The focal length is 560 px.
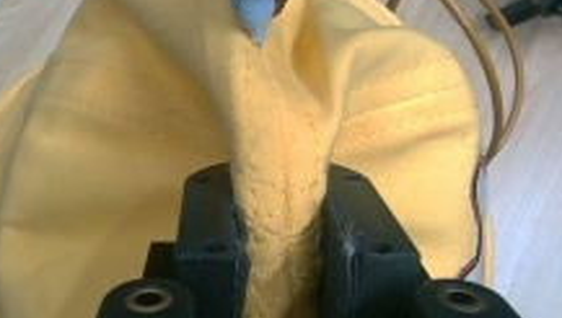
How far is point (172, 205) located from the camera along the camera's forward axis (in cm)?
13.5

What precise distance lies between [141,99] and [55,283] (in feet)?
0.166

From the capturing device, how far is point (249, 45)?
0.317ft

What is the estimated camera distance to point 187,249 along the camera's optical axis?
0.259 ft

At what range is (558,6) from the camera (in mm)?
506

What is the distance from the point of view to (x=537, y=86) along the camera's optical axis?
0.539 meters

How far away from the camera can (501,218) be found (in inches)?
19.17

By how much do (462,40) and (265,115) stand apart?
49.7cm

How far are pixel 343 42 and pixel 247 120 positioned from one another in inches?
1.71

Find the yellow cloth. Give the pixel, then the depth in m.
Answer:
(281, 221), 0.092 m

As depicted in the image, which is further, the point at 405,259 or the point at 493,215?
the point at 493,215

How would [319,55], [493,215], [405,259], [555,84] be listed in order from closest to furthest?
[405,259], [319,55], [493,215], [555,84]

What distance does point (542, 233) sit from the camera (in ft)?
1.593

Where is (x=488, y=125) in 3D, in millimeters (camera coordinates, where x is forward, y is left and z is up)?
(517, -179, 28)

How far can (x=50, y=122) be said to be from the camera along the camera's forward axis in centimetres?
13.8

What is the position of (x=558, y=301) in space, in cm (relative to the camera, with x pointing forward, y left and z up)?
(46.6, -21.9, -11.4)

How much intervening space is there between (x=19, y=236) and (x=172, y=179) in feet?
0.140

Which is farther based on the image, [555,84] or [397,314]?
[555,84]
